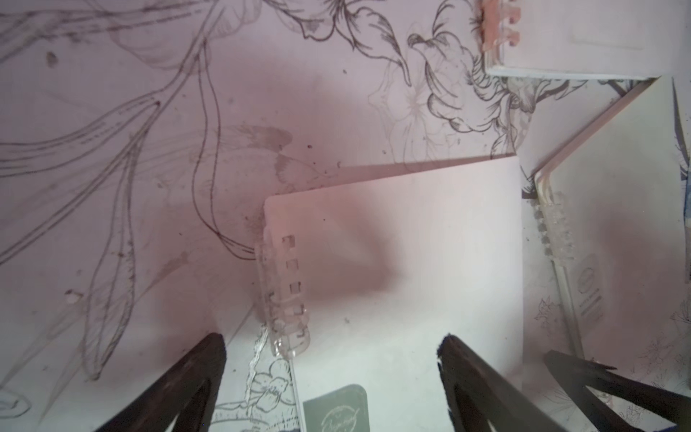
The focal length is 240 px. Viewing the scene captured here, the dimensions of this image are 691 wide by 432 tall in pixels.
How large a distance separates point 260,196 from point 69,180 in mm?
59

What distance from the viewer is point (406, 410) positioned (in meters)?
0.138

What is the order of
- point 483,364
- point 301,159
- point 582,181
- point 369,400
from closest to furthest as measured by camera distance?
point 483,364 < point 301,159 < point 369,400 < point 582,181

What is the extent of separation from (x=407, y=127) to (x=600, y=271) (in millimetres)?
194

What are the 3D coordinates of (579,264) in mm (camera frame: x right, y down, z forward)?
(173, 35, 170)

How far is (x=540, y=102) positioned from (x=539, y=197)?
0.054m

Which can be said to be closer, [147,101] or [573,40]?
[147,101]

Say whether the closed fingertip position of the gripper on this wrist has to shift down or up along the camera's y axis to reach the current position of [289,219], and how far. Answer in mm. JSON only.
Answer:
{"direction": "up", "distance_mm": 48}

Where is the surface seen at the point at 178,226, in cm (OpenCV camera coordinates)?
(-5.8, 0.5, 9.0)

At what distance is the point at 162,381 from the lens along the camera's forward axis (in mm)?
71

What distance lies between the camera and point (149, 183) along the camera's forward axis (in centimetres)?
8.6

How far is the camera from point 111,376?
0.088m

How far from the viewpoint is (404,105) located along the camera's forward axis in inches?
4.57

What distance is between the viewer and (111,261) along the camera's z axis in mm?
84

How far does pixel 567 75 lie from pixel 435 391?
0.193 metres

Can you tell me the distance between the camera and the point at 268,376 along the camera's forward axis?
4.27 inches

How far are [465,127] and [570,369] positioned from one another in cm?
17.5

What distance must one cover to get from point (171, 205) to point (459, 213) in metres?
0.137

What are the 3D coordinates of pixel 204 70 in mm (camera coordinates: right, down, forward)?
(-47, -48, 87)

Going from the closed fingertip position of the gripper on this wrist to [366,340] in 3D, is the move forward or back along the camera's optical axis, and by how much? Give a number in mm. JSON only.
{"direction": "forward", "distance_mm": 29}

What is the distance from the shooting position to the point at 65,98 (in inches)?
2.98

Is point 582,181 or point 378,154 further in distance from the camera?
point 582,181

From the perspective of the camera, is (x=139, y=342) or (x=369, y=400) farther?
(x=369, y=400)

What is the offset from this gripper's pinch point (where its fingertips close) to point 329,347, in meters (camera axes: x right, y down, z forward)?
(-0.002, 0.011, 0.022)

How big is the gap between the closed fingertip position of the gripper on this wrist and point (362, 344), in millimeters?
34

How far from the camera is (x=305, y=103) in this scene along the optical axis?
10.0 centimetres

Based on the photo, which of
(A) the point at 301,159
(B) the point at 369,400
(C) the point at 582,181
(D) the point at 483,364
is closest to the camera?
(D) the point at 483,364
